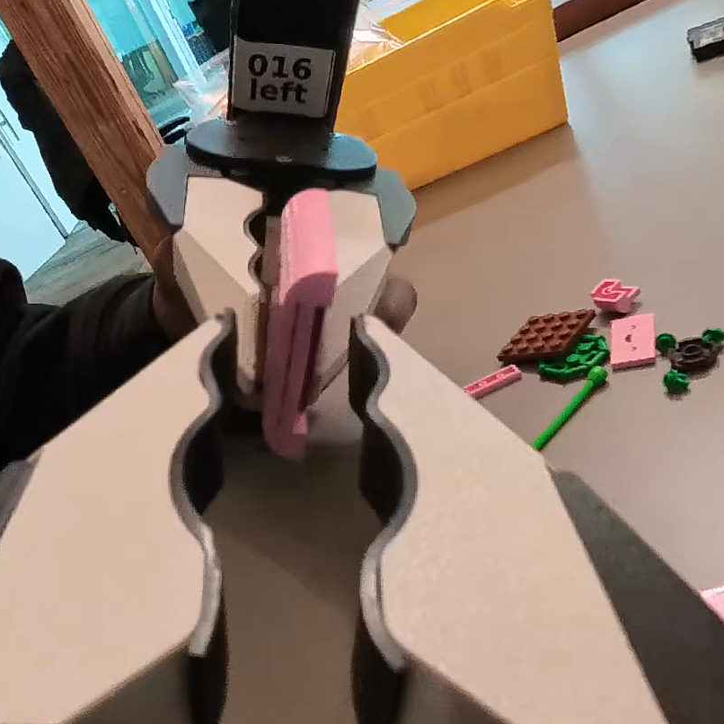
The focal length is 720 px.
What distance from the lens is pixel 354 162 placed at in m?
0.27

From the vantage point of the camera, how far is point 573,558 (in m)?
0.08

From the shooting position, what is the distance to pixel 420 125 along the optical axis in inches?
21.48

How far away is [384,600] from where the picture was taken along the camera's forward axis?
7.5 centimetres

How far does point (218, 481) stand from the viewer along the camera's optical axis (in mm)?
109

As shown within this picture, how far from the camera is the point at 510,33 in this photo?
1.695 feet

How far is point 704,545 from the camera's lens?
21.4 cm

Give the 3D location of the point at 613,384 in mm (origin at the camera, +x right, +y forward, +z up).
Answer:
(94, 289, -10)

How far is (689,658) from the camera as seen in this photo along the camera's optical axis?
0.237 ft

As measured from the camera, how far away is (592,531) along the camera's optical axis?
86mm
